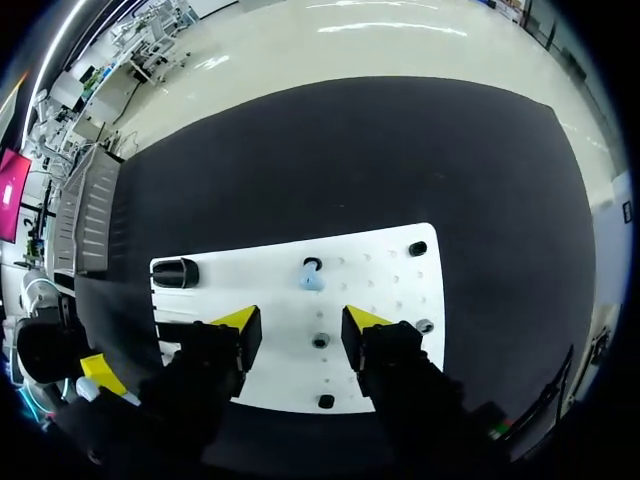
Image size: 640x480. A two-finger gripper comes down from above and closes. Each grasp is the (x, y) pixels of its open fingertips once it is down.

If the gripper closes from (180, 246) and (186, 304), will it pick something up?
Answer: Yes

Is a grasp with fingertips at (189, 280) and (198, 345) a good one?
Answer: No

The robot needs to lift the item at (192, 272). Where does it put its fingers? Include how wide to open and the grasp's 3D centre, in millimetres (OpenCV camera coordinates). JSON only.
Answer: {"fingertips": [[180, 249], [182, 298]], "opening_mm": 49, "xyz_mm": [-127, 40, 181]}

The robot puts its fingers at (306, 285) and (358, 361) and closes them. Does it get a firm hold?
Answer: No

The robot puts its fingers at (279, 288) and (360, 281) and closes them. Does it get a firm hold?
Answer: Yes

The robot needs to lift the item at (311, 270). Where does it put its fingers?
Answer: [[294, 277], [338, 267]]

